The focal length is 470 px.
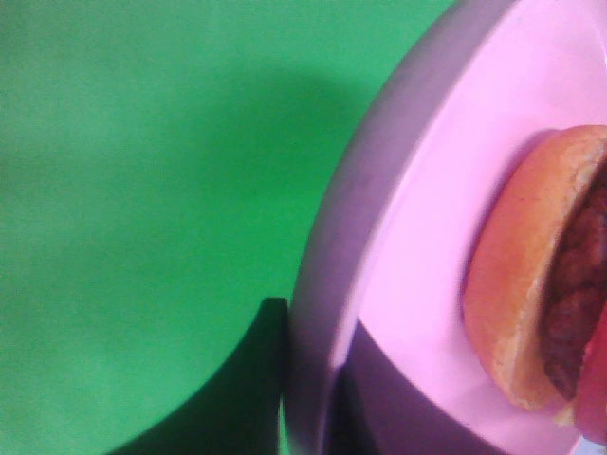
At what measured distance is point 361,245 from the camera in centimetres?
8.1

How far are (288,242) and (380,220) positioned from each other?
260 mm

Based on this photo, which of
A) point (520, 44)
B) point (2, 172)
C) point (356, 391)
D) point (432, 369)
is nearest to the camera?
point (356, 391)

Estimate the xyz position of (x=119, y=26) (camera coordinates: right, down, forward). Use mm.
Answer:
(-87, -87, 226)

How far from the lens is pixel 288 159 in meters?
0.313

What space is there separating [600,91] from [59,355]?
282 millimetres

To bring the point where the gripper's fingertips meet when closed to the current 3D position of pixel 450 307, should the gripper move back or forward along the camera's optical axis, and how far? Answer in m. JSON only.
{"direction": "forward", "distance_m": 0.031}

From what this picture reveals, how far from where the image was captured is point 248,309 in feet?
1.106

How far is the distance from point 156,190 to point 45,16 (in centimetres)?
9.7

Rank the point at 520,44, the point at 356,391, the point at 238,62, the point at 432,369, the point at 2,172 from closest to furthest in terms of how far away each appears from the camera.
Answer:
the point at 356,391, the point at 520,44, the point at 432,369, the point at 2,172, the point at 238,62

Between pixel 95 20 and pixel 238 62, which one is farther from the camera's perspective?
pixel 238 62

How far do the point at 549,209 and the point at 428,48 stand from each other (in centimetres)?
7.2

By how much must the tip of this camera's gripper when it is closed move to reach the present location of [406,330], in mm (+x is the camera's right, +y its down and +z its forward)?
(30, 4, 19)

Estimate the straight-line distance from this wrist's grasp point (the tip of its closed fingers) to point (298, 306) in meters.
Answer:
0.031

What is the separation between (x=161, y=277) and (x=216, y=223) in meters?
0.046

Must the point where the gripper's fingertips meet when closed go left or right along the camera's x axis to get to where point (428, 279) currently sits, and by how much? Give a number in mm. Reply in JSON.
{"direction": "right", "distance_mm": 37}

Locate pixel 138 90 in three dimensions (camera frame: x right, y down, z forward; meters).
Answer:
(-0.083, -0.060, 0.241)

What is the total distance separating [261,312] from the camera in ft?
0.344

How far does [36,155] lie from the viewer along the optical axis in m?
0.224

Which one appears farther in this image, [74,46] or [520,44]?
[74,46]

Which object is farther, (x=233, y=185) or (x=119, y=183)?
(x=233, y=185)

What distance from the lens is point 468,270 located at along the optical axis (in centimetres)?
15.2

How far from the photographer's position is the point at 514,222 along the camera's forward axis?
14.1 centimetres

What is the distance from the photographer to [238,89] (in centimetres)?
27.4

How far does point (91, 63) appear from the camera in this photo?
0.224m

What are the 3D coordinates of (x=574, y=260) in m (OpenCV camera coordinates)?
(0.074, 0.014, 0.131)
